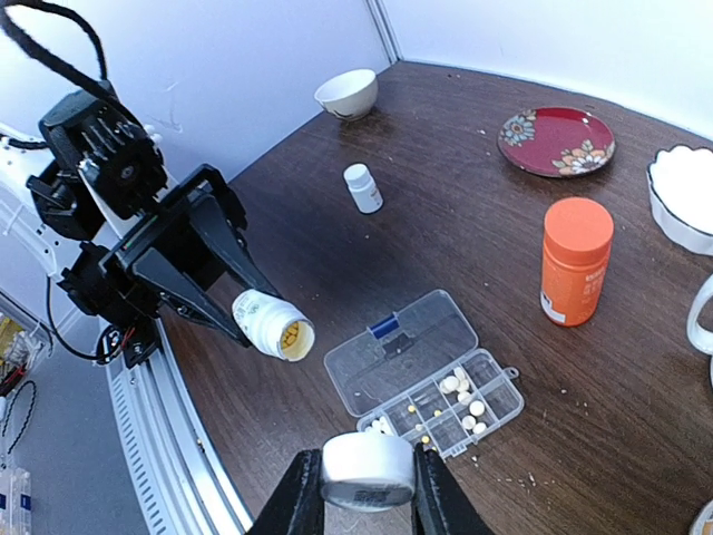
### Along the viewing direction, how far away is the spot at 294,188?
57.9 cm.

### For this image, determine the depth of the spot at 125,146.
14.1 cm.

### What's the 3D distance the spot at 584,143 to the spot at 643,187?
10.1 cm.

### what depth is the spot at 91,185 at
13.8 cm.

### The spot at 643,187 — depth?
34.9 cm.

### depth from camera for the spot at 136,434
38.3 cm.

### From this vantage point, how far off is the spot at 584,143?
41.3 cm.

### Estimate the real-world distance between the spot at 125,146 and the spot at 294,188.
44.3 cm.

